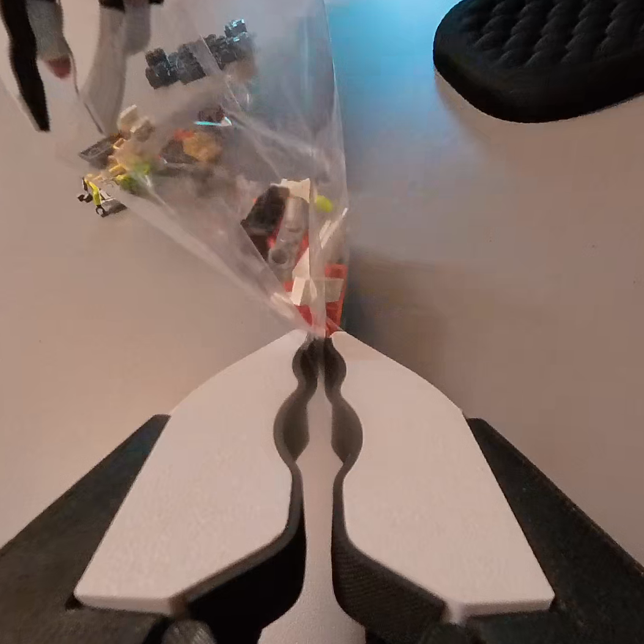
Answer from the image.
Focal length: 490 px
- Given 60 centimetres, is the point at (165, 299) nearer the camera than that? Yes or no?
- yes
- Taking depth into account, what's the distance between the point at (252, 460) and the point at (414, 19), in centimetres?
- 37.7 centimetres
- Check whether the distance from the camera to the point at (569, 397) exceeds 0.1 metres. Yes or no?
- yes
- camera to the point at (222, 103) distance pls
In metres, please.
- 0.345 metres
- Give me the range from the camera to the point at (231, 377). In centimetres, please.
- 10.5 centimetres
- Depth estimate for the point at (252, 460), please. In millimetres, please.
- 83 millimetres
